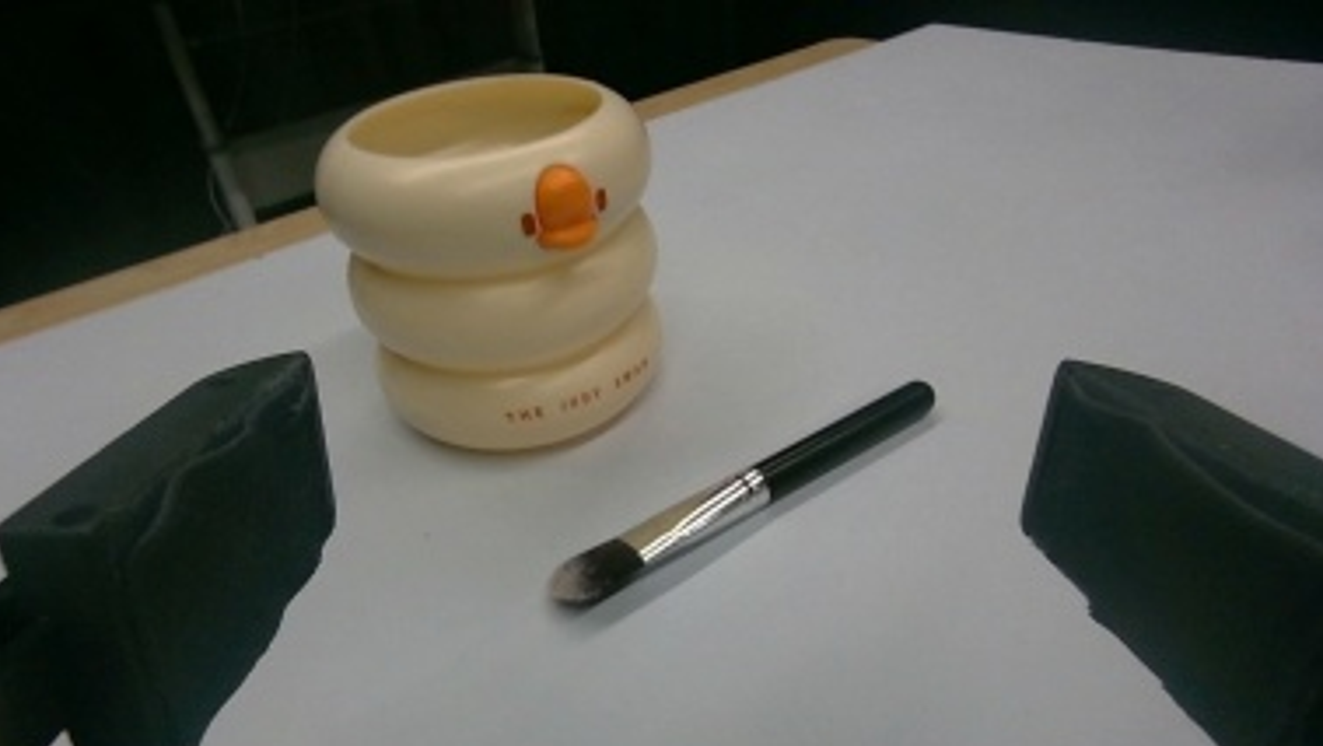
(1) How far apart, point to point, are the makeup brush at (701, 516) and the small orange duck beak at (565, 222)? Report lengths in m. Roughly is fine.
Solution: Around 0.09 m, point to point.
